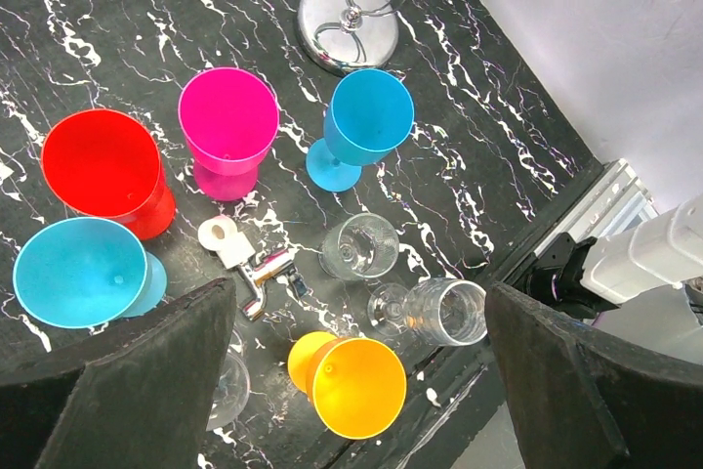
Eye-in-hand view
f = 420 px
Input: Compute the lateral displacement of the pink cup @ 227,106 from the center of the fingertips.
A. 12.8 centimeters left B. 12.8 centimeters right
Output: A
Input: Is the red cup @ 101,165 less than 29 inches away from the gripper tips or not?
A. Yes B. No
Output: A
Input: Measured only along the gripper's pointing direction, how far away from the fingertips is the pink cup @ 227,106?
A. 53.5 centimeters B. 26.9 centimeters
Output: B
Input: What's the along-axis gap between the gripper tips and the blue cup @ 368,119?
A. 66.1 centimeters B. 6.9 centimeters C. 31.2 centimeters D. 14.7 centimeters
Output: C
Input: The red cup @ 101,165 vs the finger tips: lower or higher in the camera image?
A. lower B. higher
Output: B
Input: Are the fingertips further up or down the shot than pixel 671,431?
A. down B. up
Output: B
